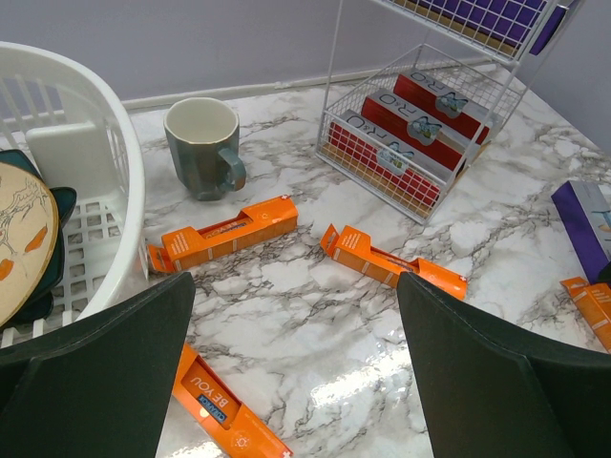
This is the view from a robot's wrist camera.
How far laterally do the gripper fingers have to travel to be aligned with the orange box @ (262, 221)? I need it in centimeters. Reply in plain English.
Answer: My estimate is 4.8 centimetres to the left.
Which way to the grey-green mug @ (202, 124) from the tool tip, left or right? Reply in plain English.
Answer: From what I can see, left.
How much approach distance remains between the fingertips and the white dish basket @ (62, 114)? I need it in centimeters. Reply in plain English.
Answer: 29.9 centimetres ahead.
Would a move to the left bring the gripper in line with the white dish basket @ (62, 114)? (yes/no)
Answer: Yes.
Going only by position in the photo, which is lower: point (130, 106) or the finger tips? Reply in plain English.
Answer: The finger tips are lower in the photo.
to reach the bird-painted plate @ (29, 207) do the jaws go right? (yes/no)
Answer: No.
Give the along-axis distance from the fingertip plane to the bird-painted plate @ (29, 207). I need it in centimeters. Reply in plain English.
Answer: 17.2 centimetres.
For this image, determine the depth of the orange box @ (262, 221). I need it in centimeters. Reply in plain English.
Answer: 44.7 centimetres.
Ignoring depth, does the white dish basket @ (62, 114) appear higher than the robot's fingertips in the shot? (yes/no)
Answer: Yes.
